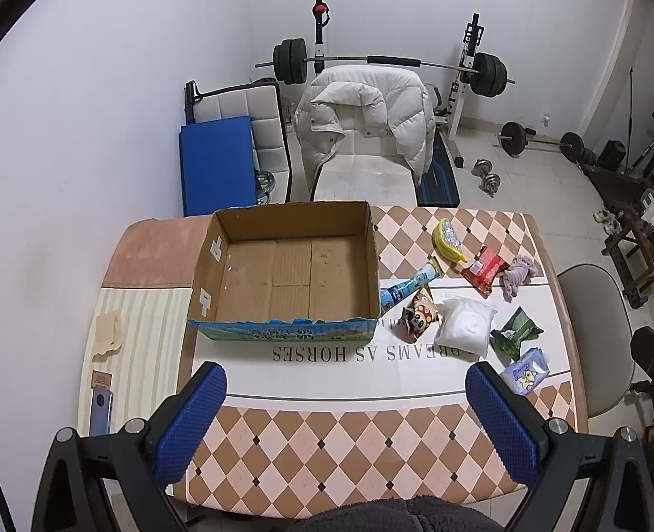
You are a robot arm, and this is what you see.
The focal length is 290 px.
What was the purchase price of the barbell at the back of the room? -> The purchase price cannot be determined from the photo.
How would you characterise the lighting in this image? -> The scene is brightly and fairly evenly lit.
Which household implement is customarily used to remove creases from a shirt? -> A clothes iron.
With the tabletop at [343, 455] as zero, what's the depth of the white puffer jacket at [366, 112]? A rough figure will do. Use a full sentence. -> Subtracting the depth of the tabletop at [343, 455] from that of the white puffer jacket at [366, 112] gives 667 mm.
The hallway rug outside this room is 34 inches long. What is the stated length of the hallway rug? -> The hallway rug is stated to be 34 inches long.
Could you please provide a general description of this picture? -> Two robotic gripper arms with blue pads face a patterned table holding an empty open cardboard box and an assortment of small packaged items, with a draped jacket and weightlifting equipment behind it.
